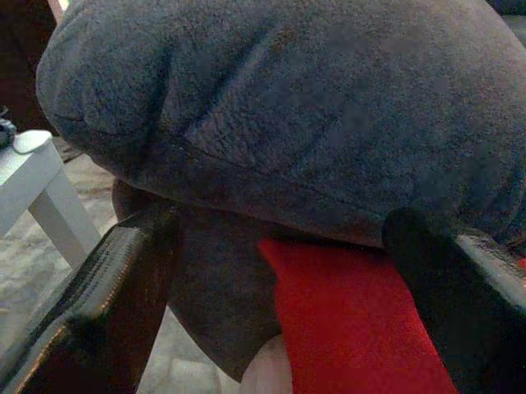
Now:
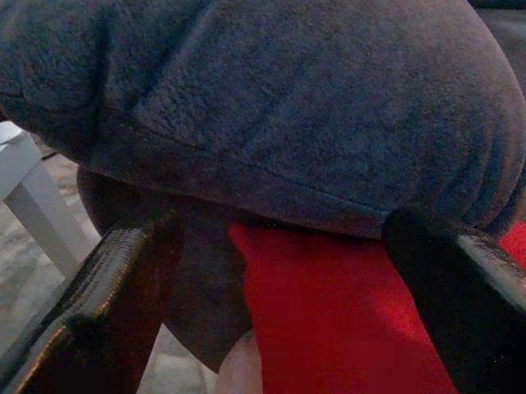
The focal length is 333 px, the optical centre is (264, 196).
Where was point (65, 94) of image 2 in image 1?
[124, 119]
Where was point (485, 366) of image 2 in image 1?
on the gripper
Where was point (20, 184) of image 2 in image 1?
[44, 192]
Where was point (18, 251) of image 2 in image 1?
[36, 255]
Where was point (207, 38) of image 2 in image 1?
[263, 66]
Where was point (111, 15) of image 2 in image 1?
[173, 45]
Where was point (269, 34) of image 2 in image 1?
[322, 61]
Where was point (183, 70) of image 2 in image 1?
[239, 96]
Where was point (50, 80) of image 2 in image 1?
[111, 105]
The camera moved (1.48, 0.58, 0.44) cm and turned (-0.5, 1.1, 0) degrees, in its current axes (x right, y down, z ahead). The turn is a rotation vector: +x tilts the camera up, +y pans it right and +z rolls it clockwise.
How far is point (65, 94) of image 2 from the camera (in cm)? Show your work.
In image 1: (124, 119)
Lens distortion: small
With the camera's turn undone = (124, 119) rotated by (0.5, -1.1, 0) degrees = (116, 115)
Disparity in x = 116 - 65 = 51 px
Pixels from centre = 116 - 264 = -148 px
Depth = (focal length * move right - pixels from centre * move ahead) / disparity = (333 * 1.48 - (-148) * 0.44) / 51 = (492.84 - (-65.12)) / 51 = 557.96 / 51 = 10.9 cm
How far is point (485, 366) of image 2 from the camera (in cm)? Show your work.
In image 1: it moves with the camera, so can't triangulate
Depth: about 6.3 cm
